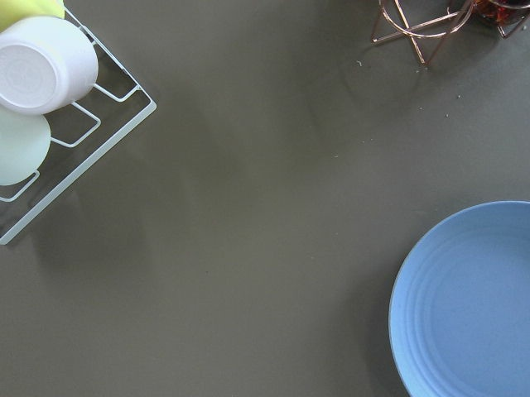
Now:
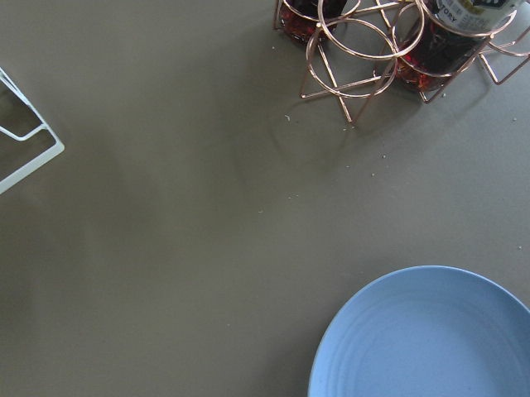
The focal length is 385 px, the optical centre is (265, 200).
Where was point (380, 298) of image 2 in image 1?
[455, 232]
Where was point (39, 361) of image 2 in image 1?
[154, 288]
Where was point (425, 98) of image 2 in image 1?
[503, 33]
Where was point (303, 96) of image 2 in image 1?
[375, 40]
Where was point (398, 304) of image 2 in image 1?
[473, 238]
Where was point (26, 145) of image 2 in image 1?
[125, 105]
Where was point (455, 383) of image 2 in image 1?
[528, 310]
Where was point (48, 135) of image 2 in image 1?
[142, 95]
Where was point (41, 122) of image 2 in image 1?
[136, 84]
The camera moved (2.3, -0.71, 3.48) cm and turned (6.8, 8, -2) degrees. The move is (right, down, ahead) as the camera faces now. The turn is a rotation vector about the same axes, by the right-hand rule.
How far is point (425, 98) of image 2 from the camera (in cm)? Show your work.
Match in image 1: (503, 33)
Lens distortion: small
Without the rotation = (503, 33) rotated by (-6.8, -8, 2) degrees = (431, 101)
Parallax in x = 431 - 425 = 6 px, too small to triangulate
Depth ≈ 41.8 cm
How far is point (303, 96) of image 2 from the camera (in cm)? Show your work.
Match in image 1: (375, 40)
Lens distortion: small
Without the rotation = (375, 40) rotated by (-6.8, -8, 2) degrees = (320, 98)
Parallax in x = 320 - 303 = 17 px
Pixels from centre = 320 - 265 = 55 px
Depth = (focal length × move right - pixels from centre × move ahead) / parallax = (385 × 2.3 - 55 × 3.48) / 17 = (885.5 - 191.4) / 17 = 694.1 / 17 = 40.8 cm
